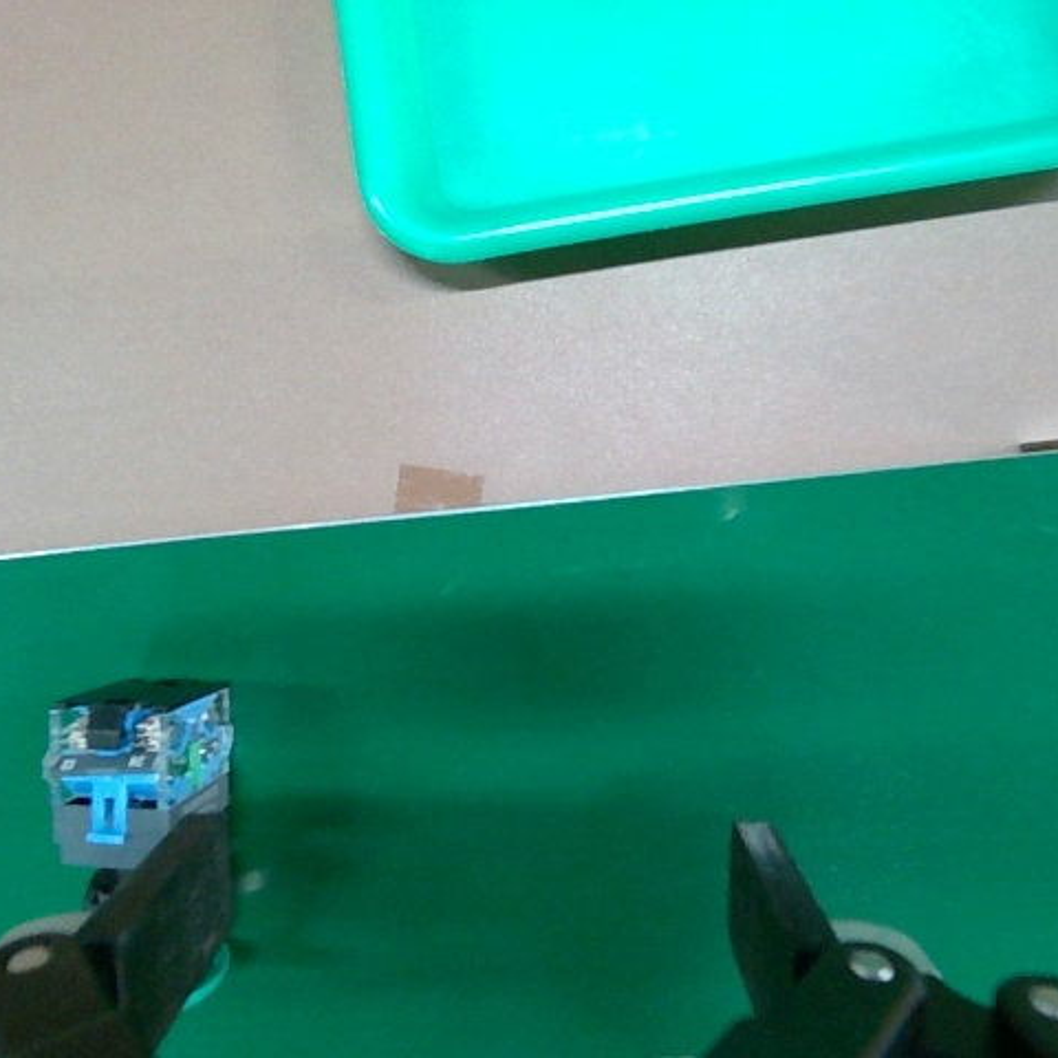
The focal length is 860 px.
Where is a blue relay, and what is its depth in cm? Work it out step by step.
Position in the image: (137, 748)
Endpoints: (45, 774), (228, 774)
Apparent size = 228 - 45 = 183 px
Real size ≈ 4.2 cm
Distance from the camera = focal length · real size / apparent size = 860 · 4.2 / 183 = 19.7 cm
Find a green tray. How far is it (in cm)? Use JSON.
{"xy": [516, 122], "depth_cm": 27.7}
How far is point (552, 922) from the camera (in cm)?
22.1
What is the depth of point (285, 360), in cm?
29.1
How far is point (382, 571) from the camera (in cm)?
22.0
